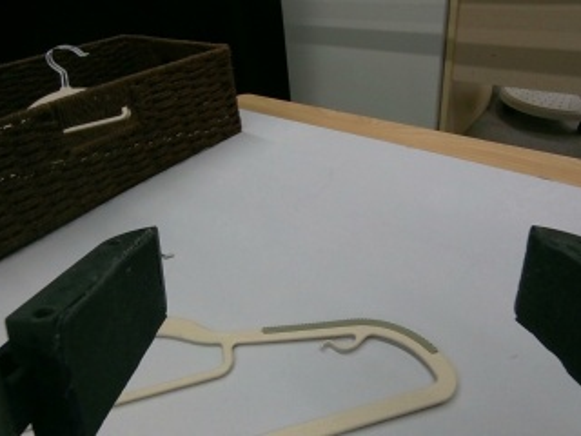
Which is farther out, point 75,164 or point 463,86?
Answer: Point 463,86
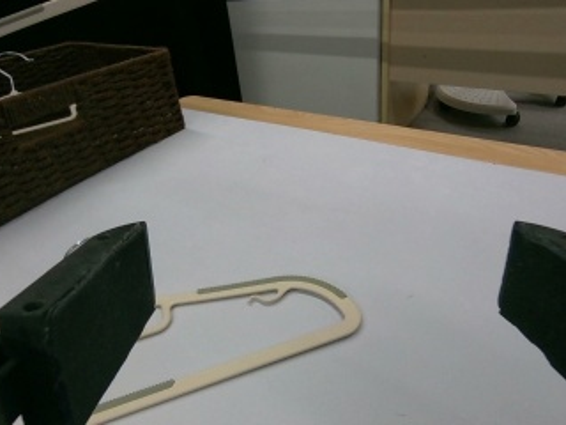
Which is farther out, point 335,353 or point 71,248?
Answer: Point 71,248
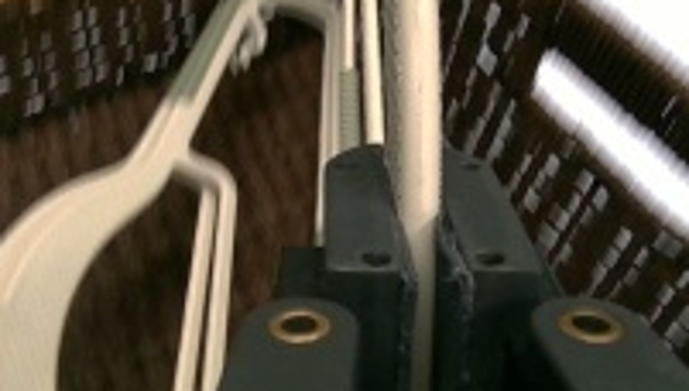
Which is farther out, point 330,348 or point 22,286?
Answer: Point 22,286
